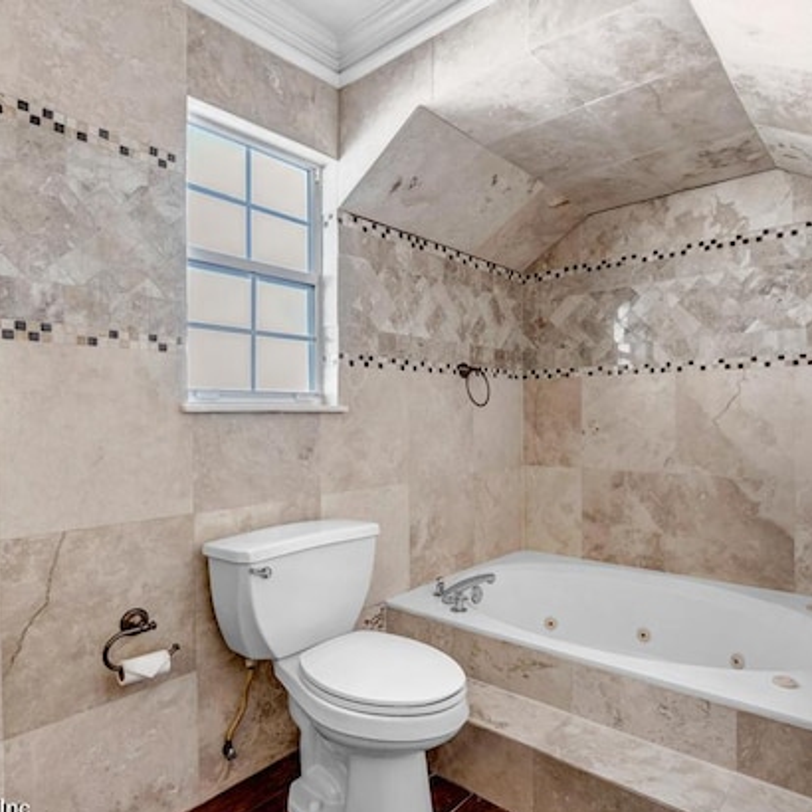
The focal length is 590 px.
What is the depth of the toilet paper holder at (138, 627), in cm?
166.8
